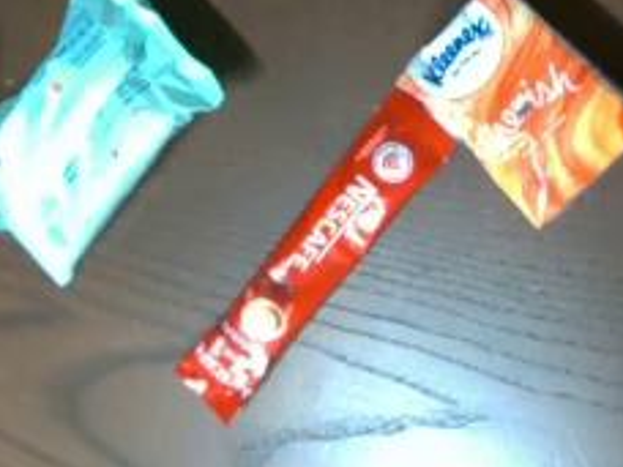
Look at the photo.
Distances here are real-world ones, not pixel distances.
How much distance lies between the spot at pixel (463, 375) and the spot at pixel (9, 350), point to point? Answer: 218 millimetres
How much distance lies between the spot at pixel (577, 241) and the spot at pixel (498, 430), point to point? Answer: 80 millimetres
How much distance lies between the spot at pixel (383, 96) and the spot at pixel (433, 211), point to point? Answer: 48 millimetres
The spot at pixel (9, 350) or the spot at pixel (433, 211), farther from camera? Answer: the spot at pixel (9, 350)
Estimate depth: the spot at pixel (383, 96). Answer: 342 millimetres
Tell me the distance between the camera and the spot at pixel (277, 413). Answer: 384 millimetres
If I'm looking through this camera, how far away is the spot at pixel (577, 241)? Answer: 327 millimetres
